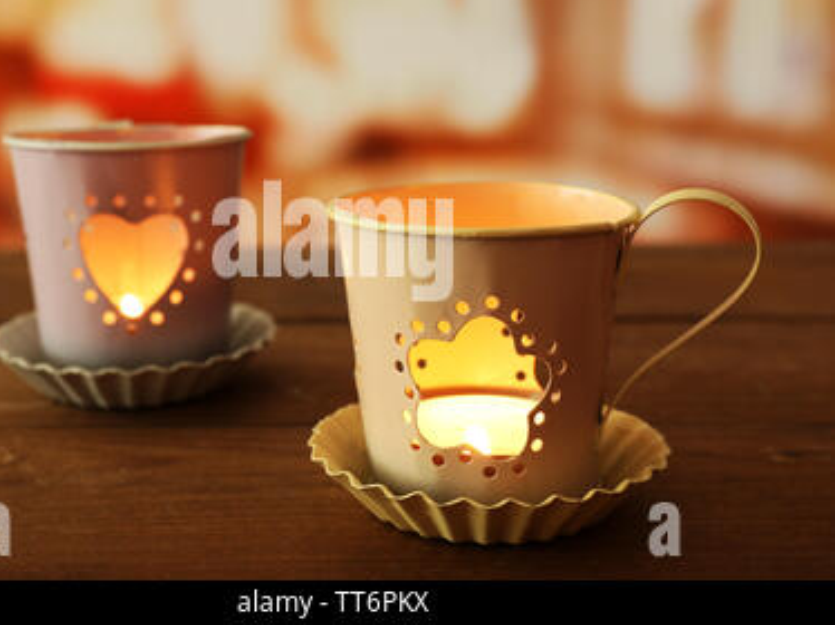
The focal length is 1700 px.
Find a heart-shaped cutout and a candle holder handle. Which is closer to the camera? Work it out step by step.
Heart-shaped cutout: at (132, 257), depth ≈ 47.0 cm
Candle holder handle: at (715, 311), depth ≈ 38.8 cm
Comparison: 38.8 < 47.0
Closer: candle holder handle
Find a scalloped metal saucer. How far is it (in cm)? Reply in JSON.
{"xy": [505, 516], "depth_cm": 36.7}
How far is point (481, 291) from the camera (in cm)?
36.8
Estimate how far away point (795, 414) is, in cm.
44.9
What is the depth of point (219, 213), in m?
0.472
